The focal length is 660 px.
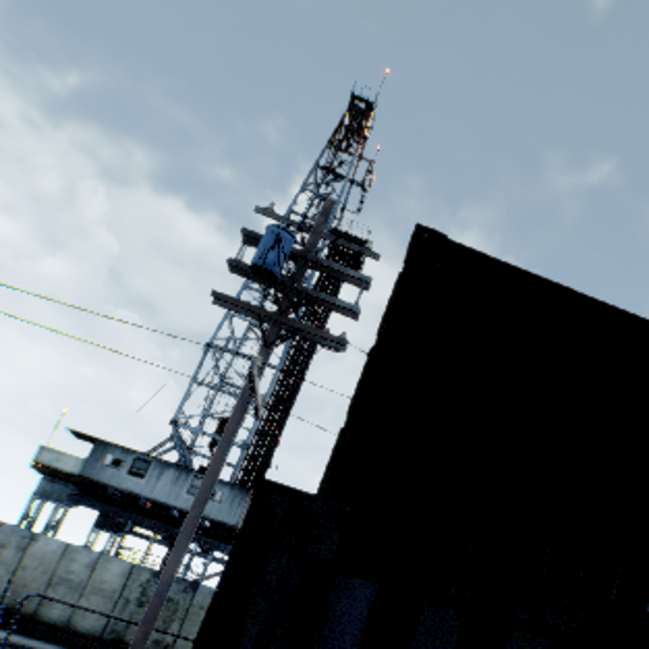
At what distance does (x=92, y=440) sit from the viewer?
32004mm

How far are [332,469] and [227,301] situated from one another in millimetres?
7266

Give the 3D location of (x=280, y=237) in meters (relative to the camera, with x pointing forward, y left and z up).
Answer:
(11.50, 0.60, 1.32)

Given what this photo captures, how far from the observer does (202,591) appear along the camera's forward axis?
82.3ft

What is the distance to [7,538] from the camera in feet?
84.7

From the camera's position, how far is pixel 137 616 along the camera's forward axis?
2465 centimetres

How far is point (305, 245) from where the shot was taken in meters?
12.4

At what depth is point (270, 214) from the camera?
1280 centimetres

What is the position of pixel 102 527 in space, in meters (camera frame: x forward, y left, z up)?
(39.72, 12.46, -11.85)

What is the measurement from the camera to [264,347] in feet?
37.6

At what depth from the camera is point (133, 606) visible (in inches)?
977

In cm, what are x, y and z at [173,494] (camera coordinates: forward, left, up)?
(3019, 650, -761)

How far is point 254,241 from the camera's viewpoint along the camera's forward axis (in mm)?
12564
